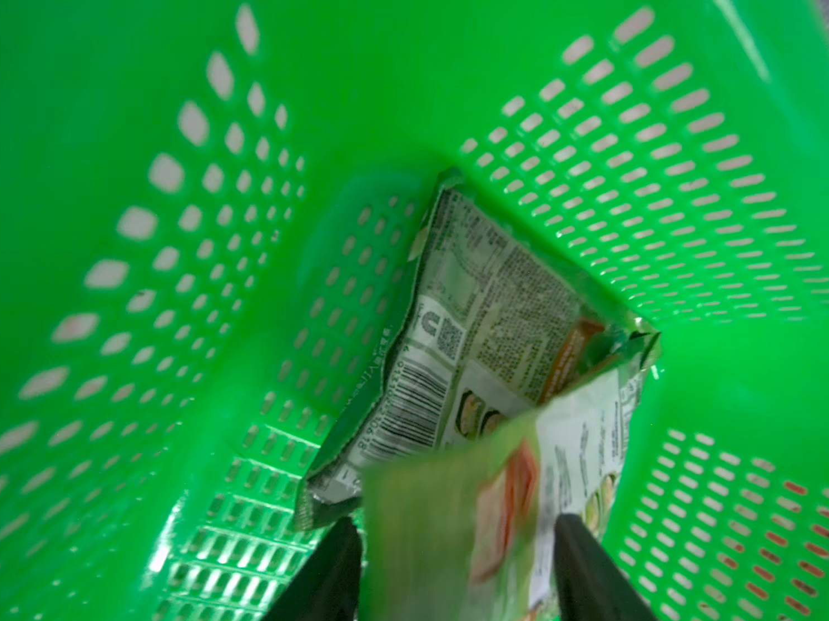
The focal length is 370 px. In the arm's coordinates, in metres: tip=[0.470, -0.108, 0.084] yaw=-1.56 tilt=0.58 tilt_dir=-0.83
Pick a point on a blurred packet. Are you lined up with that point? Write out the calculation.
Blurred packet: at (432, 577)
Where the gripper would land: (457, 536)
Gap right in the picture ≈ -0.012 m
Gap up in the picture ≈ 0.001 m
Picture right, in the arm's axes = (cos(yaw), sin(yaw)) = (cos(-1.56), sin(-1.56)) = (0.011, -1.000)
Picture up, in the arm's axes = (-sin(yaw), cos(yaw)) = (1.000, 0.011)
Move = gap right × picture right + gap up × picture up = -0.012 × (0.011, -1.000) + 0.001 × (1.000, 0.011) = (0.001, 0.012) m
Target = tip + move = (0.470, -0.108) + (0.001, 0.012) = (0.471, -0.096) m
Distance to move = √(0.001² + 0.012²) = 0.012 m
Lined up (within 0.02 m)? 0.012 < 0.02, so yes
